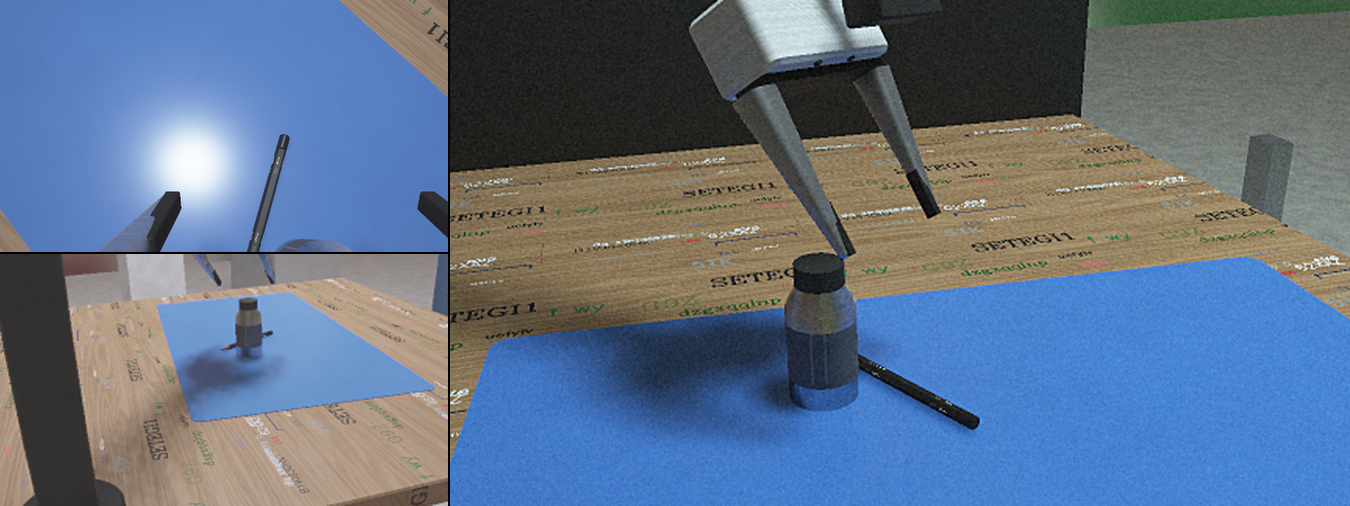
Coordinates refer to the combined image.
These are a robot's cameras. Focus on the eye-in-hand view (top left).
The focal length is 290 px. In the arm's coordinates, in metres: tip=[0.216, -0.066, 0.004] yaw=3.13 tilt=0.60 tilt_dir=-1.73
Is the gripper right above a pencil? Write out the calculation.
Pencil: pixel (262, 215)
Going straight down, the gripper lands at: (266, 215)
Offset right in the picture ≈ -0.003 m
Offset up in the picture ≈ 0.000 m
Picture right, in the arm's axes = (cos(yaw), sin(yaw)) = (cos(3.13), sin(3.13)) = (-1.000, 0.012)
Picture up, in the arm's axes = (-sin(yaw), cos(yaw)) = (-0.012, -1.000)
Move = offset right · picture right + offset up · picture up = -0.003 · (-1.000, 0.012) + 0.000 · (-0.012, -1.000) = (0.003, 0.000) m
New position = tip + move = (0.216, -0.066) + (0.003, 0.000) = (0.219, -0.066) m
Distance to move = √(0.003² + 0.000²) = 0.003 m
Lined up (within 0.02 m)? 0.003 < 0.02, so yes
